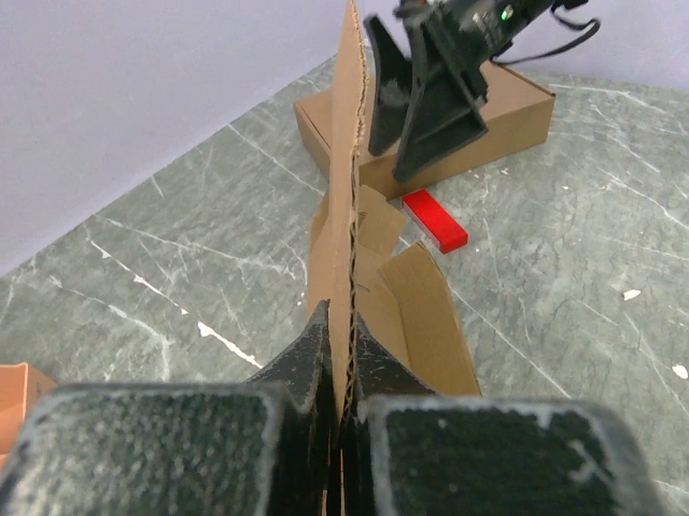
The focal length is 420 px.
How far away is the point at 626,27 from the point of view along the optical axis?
0.577 metres

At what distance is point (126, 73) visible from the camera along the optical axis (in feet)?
1.779

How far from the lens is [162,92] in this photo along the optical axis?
0.588 meters

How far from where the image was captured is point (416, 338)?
326 mm

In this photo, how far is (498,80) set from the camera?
0.513m

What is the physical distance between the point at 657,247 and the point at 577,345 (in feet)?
0.455

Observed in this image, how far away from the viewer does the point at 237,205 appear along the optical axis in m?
0.520

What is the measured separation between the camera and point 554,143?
0.508 meters

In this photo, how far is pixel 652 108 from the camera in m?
0.527

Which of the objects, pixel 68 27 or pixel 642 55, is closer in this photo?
pixel 68 27

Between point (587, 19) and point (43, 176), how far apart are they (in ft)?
2.504

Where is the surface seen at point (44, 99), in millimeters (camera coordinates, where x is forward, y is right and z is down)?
(484, -347, -188)

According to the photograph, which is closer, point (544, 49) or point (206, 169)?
point (206, 169)

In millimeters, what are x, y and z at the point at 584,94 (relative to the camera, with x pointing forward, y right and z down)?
(575, 332, -230)

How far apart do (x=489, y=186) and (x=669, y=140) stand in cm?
21.8

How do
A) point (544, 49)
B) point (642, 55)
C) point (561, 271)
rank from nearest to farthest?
point (561, 271) < point (642, 55) < point (544, 49)

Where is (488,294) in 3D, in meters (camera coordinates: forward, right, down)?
(0.375, 0.129, 0.030)

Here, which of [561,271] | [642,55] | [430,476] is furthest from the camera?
[642,55]

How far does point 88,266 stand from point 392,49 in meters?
0.408

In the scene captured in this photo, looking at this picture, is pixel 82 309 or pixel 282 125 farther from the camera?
pixel 282 125

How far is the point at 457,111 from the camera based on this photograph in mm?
320

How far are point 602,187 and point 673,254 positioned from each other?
103mm

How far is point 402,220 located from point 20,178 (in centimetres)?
45.1
